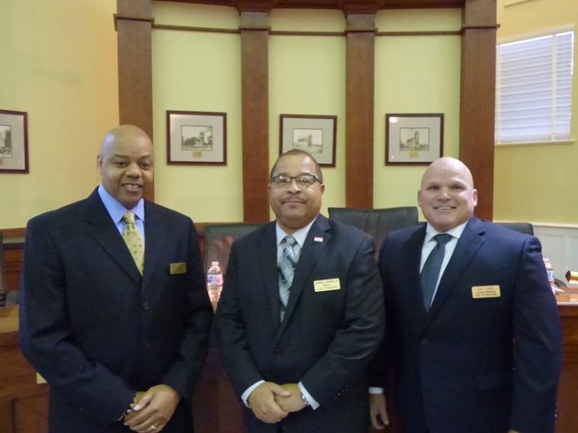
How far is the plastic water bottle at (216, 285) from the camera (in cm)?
239.1
